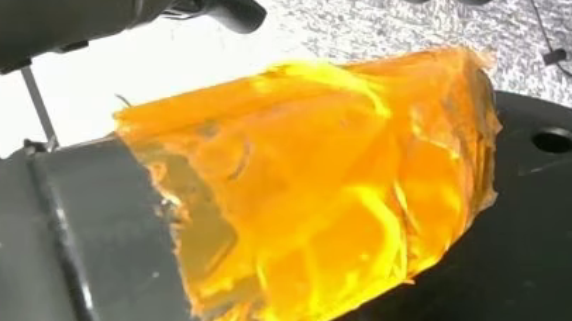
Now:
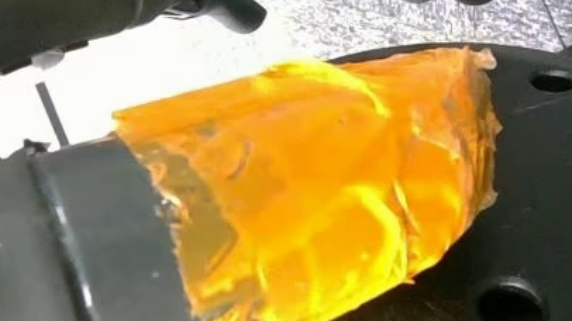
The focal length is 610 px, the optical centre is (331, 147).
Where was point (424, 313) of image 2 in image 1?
out of view
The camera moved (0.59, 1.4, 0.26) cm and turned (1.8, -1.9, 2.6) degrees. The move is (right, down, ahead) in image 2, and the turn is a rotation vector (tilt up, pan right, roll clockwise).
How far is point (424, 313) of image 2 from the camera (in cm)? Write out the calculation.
Match in image 1: out of view, so can't triangulate
Depth by eye ≈ 8.1 cm
